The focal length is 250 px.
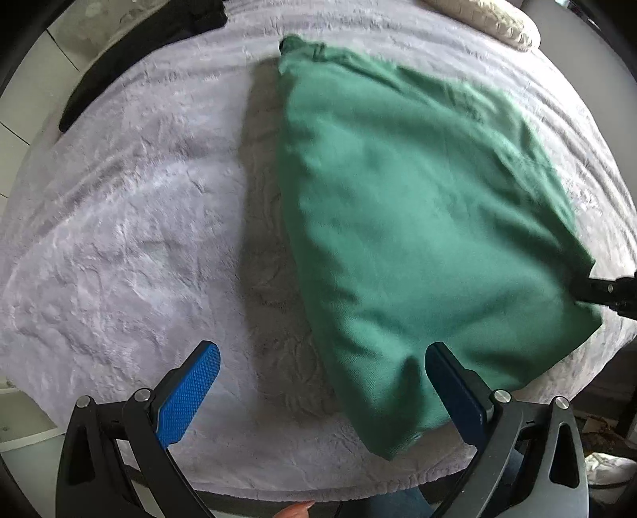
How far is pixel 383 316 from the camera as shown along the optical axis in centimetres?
11.3

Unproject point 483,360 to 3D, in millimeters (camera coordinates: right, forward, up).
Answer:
(98, 117, -53)

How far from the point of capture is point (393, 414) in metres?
0.096

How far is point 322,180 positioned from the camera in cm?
13.6

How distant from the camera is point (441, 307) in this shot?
11.7cm

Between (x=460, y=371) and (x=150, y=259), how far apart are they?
228 mm

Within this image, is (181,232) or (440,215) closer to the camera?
(440,215)

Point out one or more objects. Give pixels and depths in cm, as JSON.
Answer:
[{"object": "plain green garment", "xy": [419, 223], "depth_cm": 13.2}]

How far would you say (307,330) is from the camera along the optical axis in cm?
16.5

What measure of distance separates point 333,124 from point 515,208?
15.0 centimetres

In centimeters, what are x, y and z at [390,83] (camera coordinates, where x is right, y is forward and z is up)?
(6.3, 16.7, 16.9)

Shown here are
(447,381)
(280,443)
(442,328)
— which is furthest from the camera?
(280,443)

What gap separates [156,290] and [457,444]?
29.1 centimetres

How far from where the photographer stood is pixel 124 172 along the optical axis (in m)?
0.196

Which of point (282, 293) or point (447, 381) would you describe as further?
point (282, 293)

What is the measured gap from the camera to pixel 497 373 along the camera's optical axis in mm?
114

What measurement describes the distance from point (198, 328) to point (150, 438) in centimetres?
12.8

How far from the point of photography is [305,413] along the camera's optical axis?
6.11 inches
